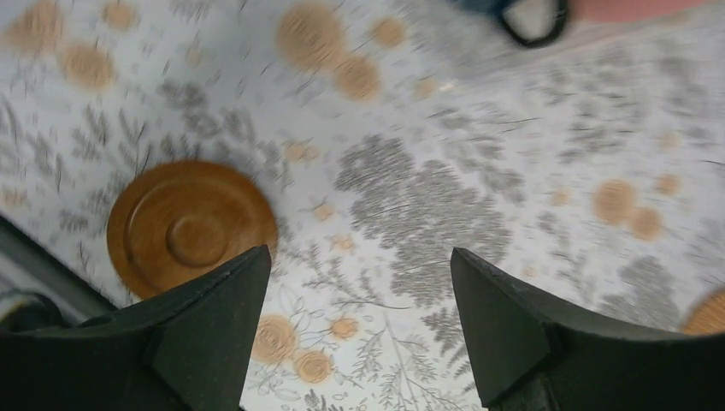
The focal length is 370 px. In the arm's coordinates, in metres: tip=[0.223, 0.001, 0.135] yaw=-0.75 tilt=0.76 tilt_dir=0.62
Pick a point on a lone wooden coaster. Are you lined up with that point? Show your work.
Lone wooden coaster: at (192, 226)
Where the gripper would land if lowered vertically: (329, 212)
Offset right in the picture ≈ -0.094 m
Offset up in the picture ≈ -0.007 m
Picture right, in the arm's axes = (cos(yaw), sin(yaw)) = (cos(-0.75), sin(-0.75)) = (0.732, -0.682)
Picture up, in the arm's axes = (-sin(yaw), cos(yaw)) = (0.682, 0.732)
Move = offset right * picture right + offset up * picture up = -0.094 * (0.732, -0.682) + (-0.007) * (0.682, 0.732) = (-0.074, 0.059) m
Goal = tip + move = (0.223, 0.001) + (-0.074, 0.059) = (0.149, 0.060) m
Distance to move = sqrt((-0.074)^2 + 0.059^2) = 0.095 m
Lined up (within 0.02 m)? 0.095 >= 0.02, so no
